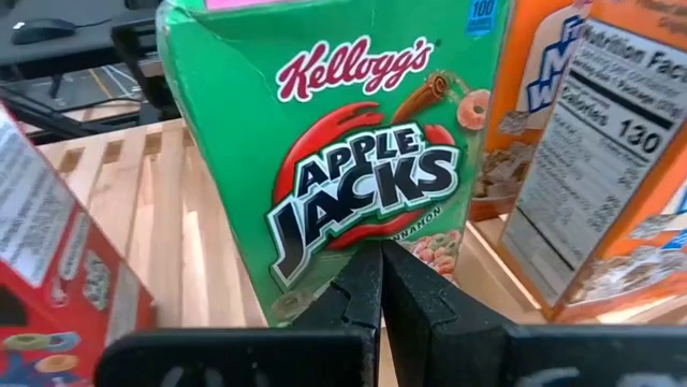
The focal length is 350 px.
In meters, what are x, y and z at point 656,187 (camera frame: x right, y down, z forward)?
(0.079, -0.002, 0.088)

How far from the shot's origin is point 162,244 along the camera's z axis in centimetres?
18.0

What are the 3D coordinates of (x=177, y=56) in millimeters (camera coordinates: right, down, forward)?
(-30, -24, 60)

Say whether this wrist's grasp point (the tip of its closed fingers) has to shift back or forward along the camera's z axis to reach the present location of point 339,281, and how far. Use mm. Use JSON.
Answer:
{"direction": "back", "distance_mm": 34}

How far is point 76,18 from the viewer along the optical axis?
885 mm

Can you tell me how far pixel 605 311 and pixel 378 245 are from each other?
0.109m

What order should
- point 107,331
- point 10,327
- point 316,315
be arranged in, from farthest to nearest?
point 107,331 > point 10,327 > point 316,315

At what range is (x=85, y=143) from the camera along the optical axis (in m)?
0.260

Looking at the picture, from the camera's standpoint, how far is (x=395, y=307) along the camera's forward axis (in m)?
0.083

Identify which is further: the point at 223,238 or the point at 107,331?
the point at 223,238

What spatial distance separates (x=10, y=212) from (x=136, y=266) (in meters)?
0.096

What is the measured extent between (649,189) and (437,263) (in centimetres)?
6.4

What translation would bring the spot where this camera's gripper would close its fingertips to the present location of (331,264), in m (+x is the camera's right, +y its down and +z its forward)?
(-0.016, 0.003, -0.004)

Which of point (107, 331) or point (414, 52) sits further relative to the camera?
point (107, 331)

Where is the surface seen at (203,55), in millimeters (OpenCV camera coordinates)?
(-26, -25, 62)

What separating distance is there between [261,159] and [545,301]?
0.413 feet

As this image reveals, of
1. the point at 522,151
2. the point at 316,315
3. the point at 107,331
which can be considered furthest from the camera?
the point at 522,151

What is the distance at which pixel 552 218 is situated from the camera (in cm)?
12.4

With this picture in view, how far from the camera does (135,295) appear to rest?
0.452ft

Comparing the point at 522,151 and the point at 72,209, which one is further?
the point at 522,151

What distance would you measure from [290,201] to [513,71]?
0.330 feet

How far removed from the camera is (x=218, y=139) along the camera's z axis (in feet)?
0.233

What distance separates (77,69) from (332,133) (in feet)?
3.202

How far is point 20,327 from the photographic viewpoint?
0.284 feet

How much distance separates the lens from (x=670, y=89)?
7.9cm

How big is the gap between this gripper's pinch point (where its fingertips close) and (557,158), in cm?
6.7

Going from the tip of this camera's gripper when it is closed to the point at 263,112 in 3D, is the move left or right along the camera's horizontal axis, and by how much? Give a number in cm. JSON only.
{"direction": "left", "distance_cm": 2.8}
